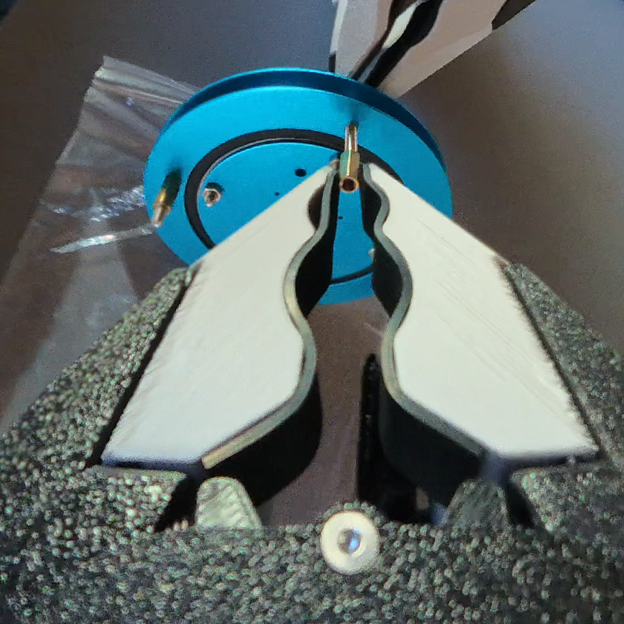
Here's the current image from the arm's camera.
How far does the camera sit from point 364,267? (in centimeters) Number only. 19.9
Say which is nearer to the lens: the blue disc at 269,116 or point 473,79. blue disc at 269,116
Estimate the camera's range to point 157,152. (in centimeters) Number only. 17.3
